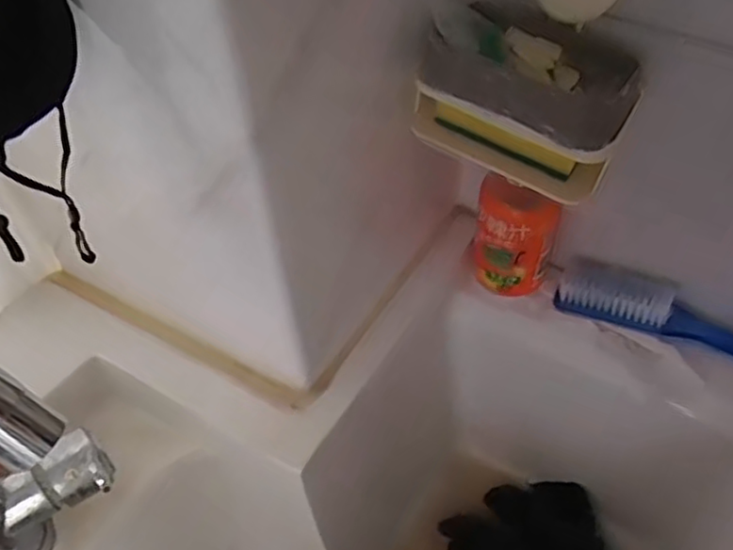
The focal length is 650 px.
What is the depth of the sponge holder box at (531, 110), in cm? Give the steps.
Opposite edges: (421, 45), (621, 136)
Real size ≈ 13.9 cm
Size in the image = √((621 − 421)² + (136 − 45)²) = 220 px
Depth = focal length × real size ÷ size in the image = 650 × 13.9 ÷ 220 = 41.1 cm
